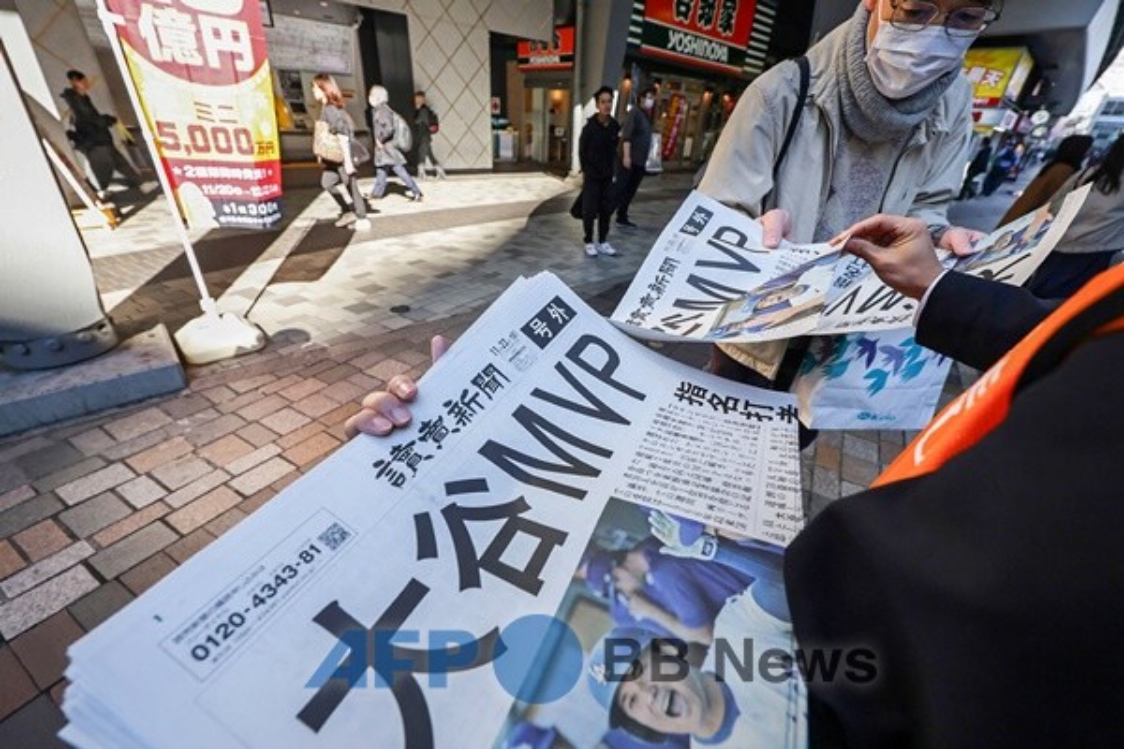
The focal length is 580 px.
the beige jacket at (815, 161) width estimate	19 inches
depth to the beige jacket at (815, 161)	35 inches
camera-to-white face mask at (913, 58) distance	32 inches
